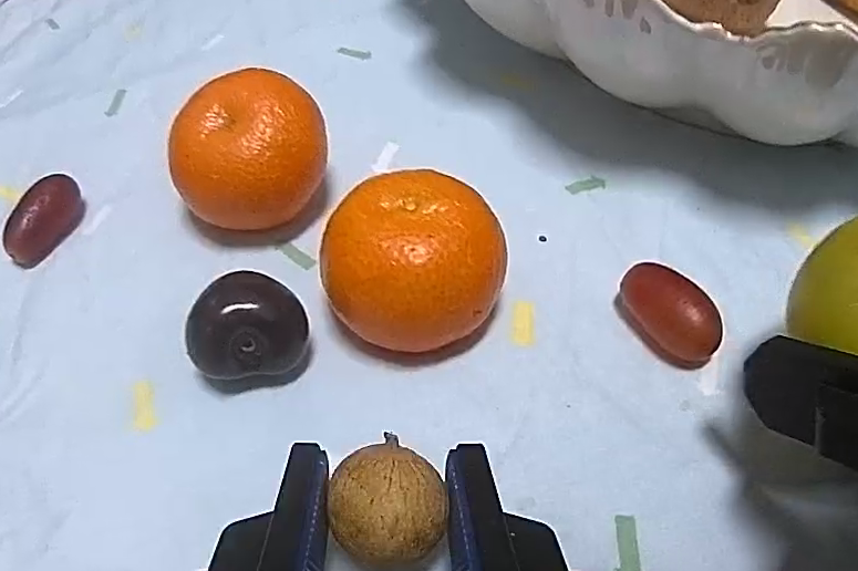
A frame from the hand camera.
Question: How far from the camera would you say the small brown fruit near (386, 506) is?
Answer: Approximately 11.0 centimeters.

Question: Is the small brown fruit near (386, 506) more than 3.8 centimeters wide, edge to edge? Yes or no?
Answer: No.

